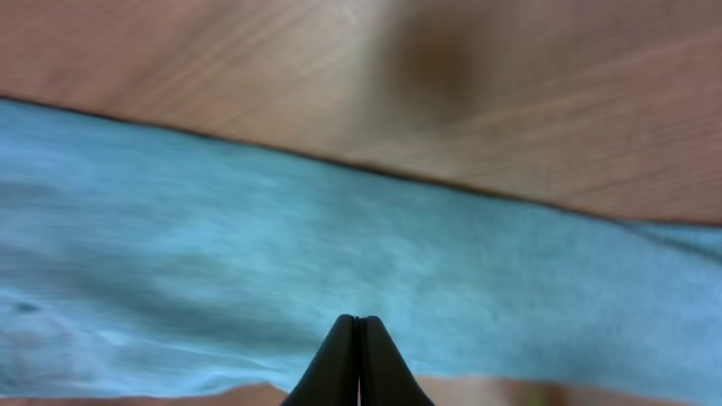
What's the camera depth reading for the spot at pixel (606, 194) (inches)? Round it.
Answer:
9
closest to cam between the spot at pixel (466, 341) and the spot at pixel (581, 151)?
Answer:
spot at pixel (581, 151)
depth of the spot at pixel (234, 67)
I need it in inches. Round it.
Answer:
8
